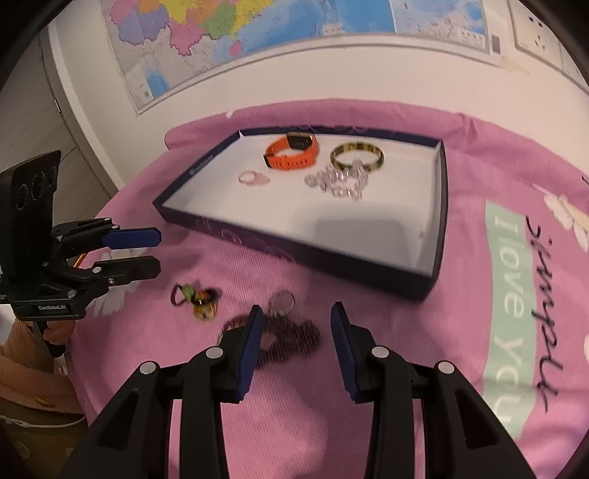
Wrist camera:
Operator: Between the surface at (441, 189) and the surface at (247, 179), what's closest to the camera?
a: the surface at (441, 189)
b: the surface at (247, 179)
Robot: a
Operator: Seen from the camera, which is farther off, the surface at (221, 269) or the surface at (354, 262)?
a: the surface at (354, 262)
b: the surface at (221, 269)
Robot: b
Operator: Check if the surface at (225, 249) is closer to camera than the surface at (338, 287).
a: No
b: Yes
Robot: a
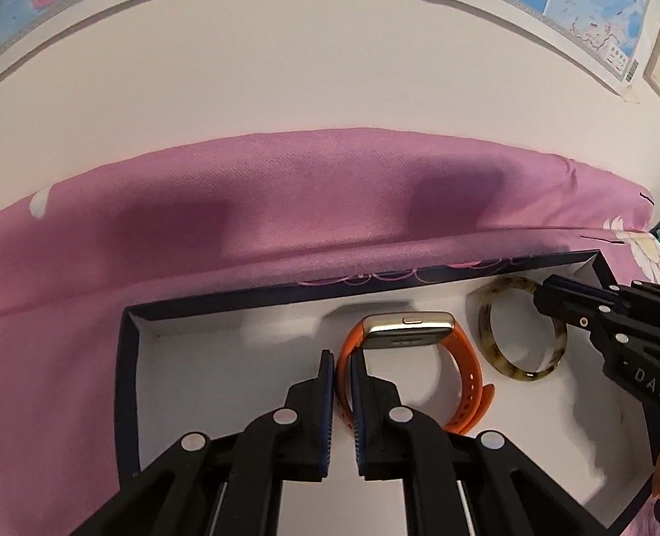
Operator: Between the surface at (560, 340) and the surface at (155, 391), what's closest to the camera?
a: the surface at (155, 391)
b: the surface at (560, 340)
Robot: a
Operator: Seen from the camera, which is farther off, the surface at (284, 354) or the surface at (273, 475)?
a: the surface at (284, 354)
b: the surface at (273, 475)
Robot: a
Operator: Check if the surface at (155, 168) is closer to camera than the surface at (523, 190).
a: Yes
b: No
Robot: a
